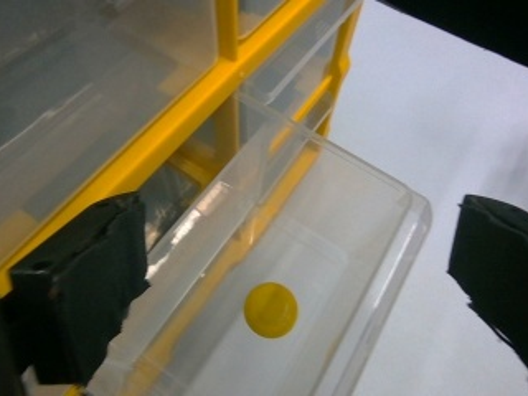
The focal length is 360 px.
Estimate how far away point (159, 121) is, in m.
0.13
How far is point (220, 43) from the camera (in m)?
0.14
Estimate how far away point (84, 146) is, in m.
0.10
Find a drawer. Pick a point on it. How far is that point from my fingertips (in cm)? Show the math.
Where the fingertips would meet: at (296, 222), depth ≈ 11.4 cm
Drawer: at (266, 292), depth ≈ 19.0 cm
Ahead = object depth − fingertip depth = 19.0 − 11.4 = 7.6 cm
Right of the fingertips ≈ -0.9 cm
Down from the fingertips ≈ 4.3 cm
Straight-line distance = √(ahead² + right² + down²) = √(7.6² + (-0.9)² + 4.3²) = 8.8 cm
